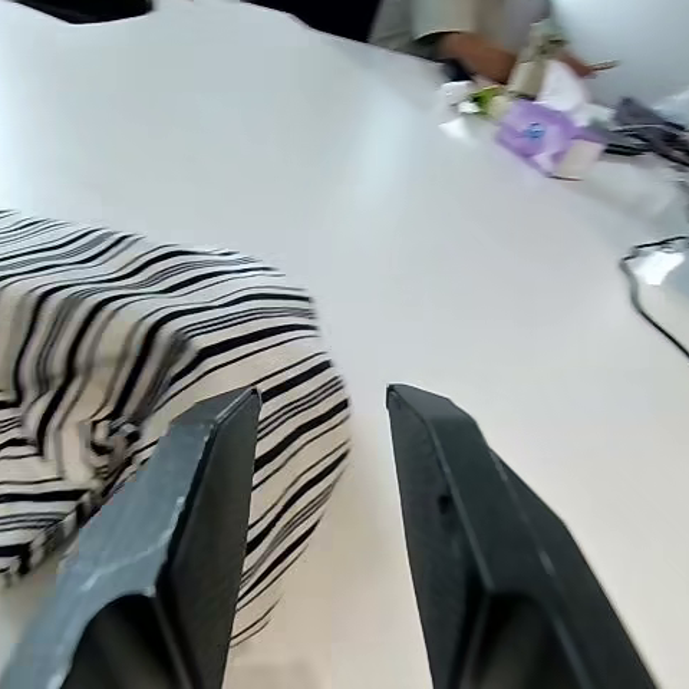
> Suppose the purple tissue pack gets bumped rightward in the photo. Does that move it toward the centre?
no
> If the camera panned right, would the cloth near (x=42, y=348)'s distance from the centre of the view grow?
yes
